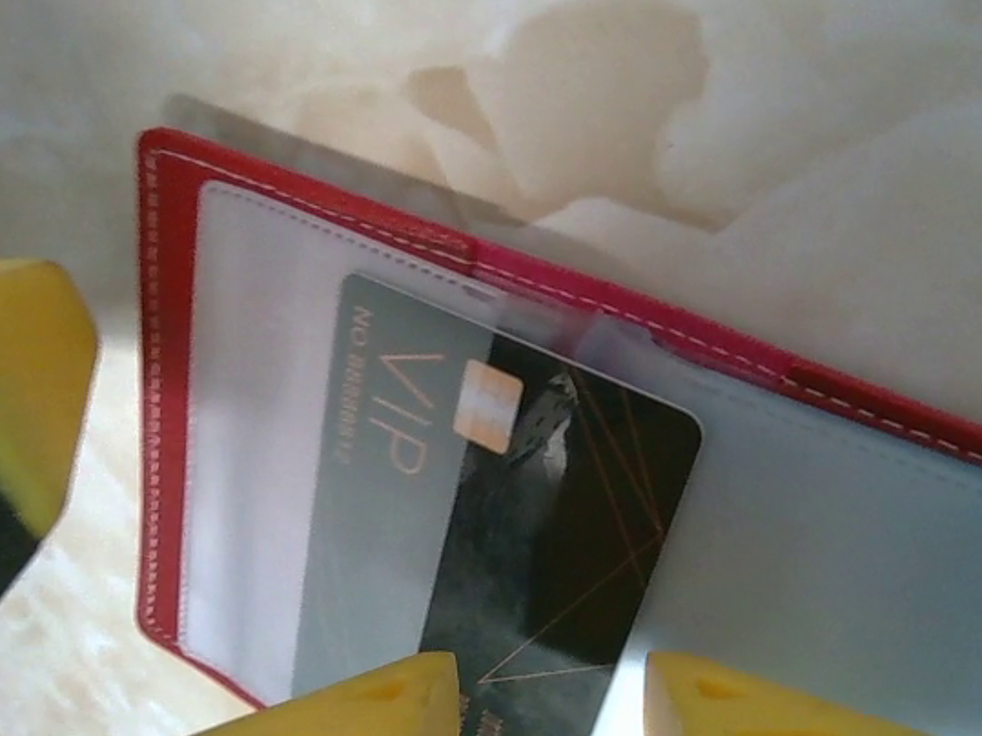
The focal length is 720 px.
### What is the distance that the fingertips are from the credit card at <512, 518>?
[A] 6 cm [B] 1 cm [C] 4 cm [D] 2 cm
[D]

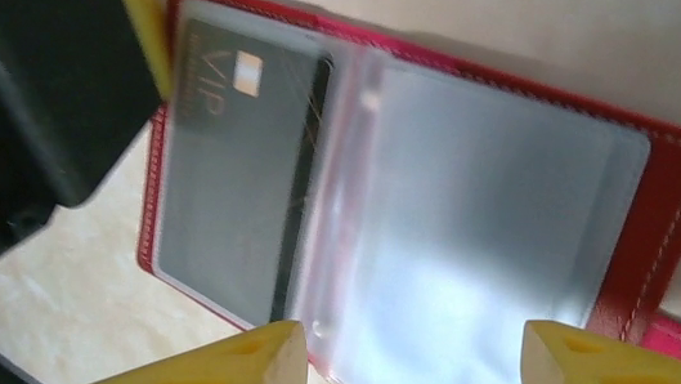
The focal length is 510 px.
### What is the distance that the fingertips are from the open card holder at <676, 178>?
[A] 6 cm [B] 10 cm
[A]

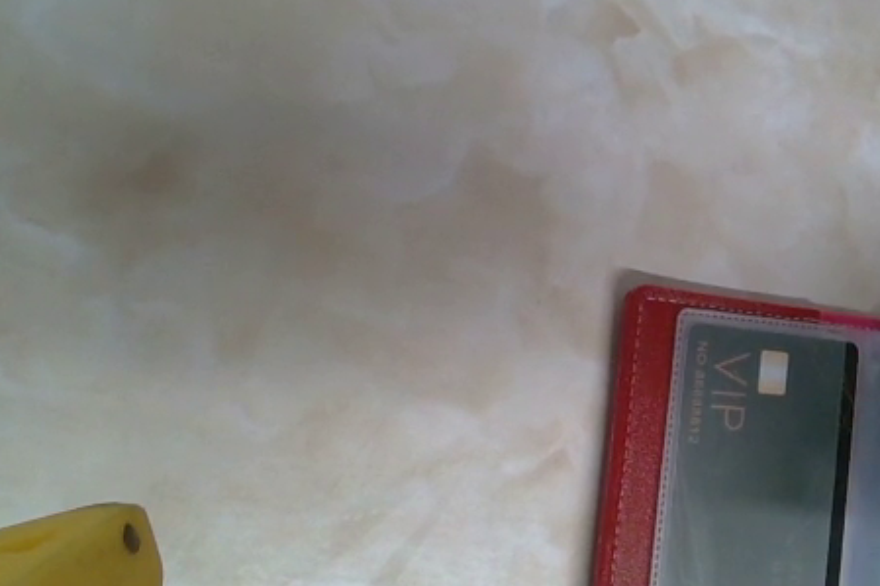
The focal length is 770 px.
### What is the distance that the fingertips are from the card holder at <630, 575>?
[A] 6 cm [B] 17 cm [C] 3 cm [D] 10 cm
[D]

